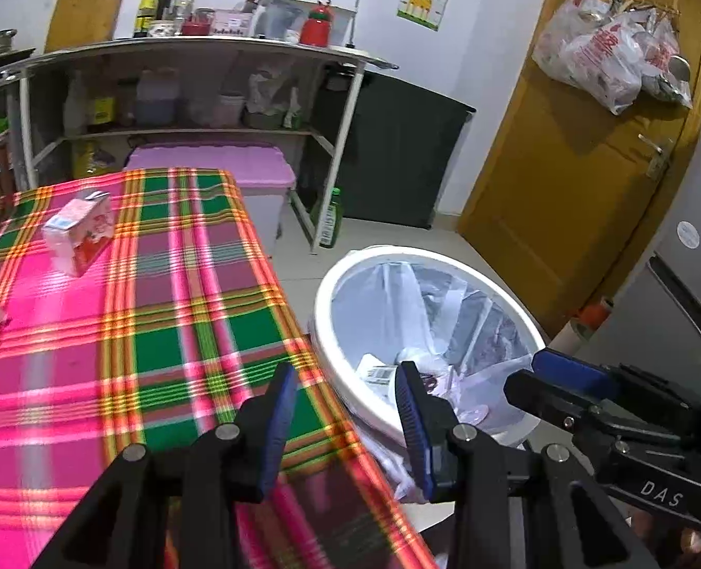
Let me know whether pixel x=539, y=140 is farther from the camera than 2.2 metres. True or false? false
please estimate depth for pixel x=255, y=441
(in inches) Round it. 3
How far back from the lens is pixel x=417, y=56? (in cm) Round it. 118
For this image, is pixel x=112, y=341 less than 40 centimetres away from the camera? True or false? true
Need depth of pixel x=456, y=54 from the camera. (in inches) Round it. 47
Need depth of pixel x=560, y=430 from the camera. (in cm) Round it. 79
